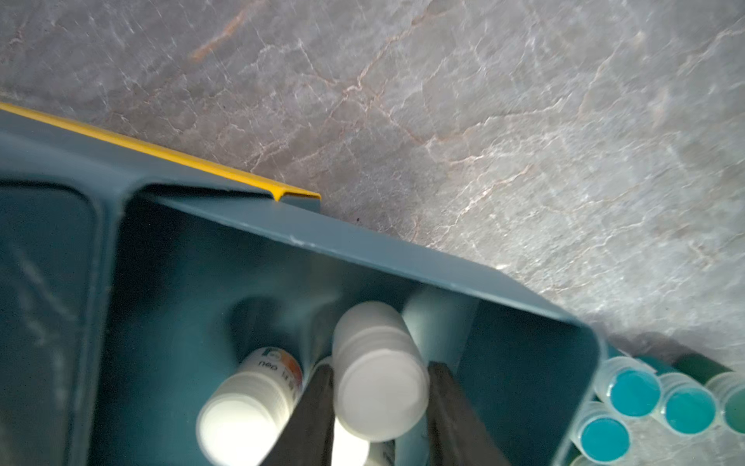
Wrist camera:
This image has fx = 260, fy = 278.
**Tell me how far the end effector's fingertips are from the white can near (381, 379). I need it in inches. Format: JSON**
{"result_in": 0.7}

